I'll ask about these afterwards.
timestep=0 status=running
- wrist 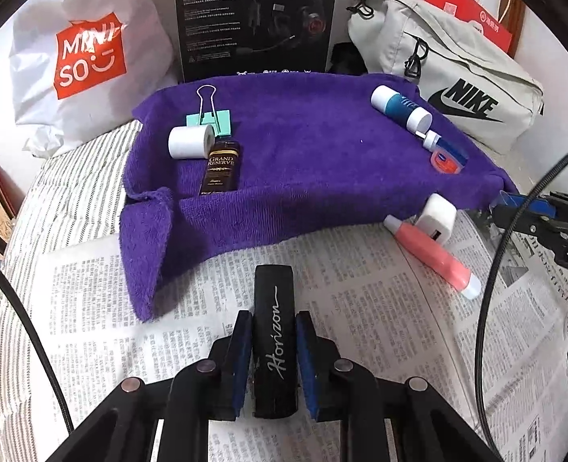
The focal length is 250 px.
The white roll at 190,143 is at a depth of 7 inches.
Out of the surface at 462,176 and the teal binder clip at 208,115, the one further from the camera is the teal binder clip at 208,115.
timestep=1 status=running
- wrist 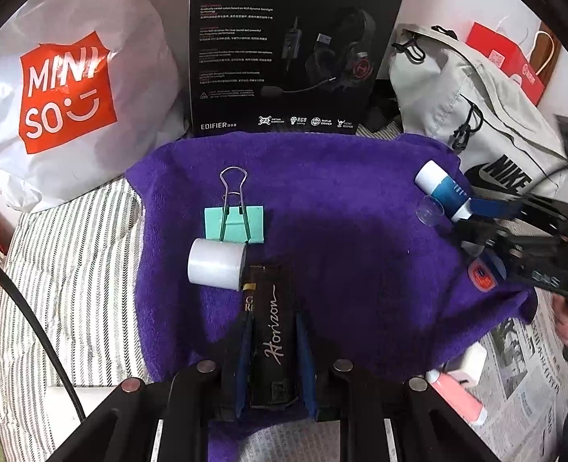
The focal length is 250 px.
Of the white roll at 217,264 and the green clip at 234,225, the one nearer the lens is the white roll.
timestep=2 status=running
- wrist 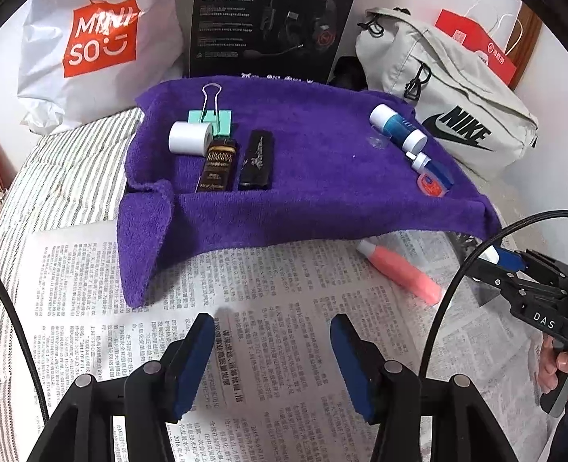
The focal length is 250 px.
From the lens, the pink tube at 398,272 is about 6 inches away.
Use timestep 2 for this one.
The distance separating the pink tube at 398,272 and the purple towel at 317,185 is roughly 4 inches.
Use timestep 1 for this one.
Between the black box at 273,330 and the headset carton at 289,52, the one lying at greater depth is the headset carton.
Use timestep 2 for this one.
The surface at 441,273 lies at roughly 7 inches from the camera.
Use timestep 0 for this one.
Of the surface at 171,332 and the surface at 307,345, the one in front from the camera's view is the surface at 307,345.
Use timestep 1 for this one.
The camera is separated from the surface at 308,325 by 4 inches.
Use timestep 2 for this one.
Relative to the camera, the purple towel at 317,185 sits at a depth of 8 inches.
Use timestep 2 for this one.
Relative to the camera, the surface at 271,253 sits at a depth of 6 inches.
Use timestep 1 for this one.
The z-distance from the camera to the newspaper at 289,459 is 4 inches.
